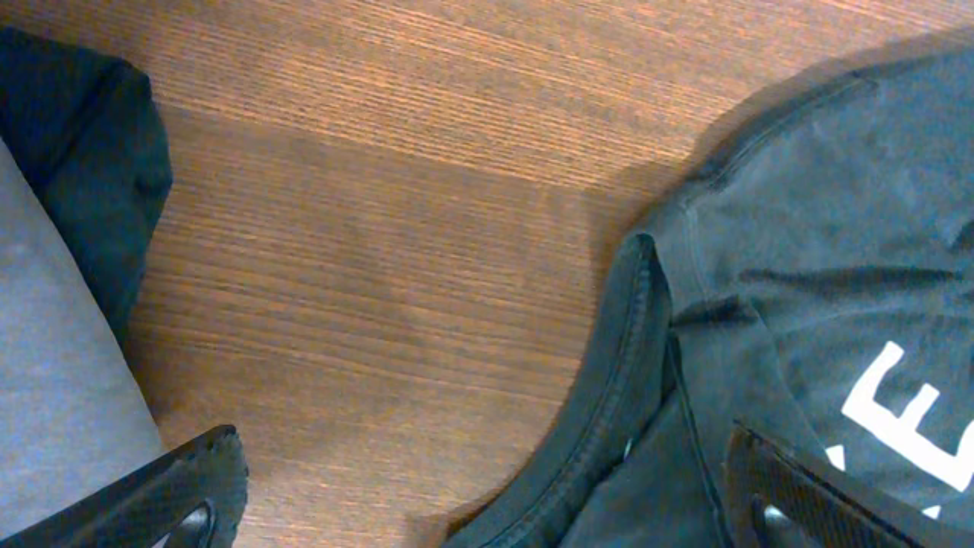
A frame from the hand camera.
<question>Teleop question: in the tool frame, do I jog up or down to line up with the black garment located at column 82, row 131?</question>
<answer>Move up.</answer>
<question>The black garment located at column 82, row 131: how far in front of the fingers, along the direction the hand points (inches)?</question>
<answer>About 4.0 in.</answer>
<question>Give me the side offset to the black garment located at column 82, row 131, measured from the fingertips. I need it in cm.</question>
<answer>13.9 cm left, approximately.</answer>
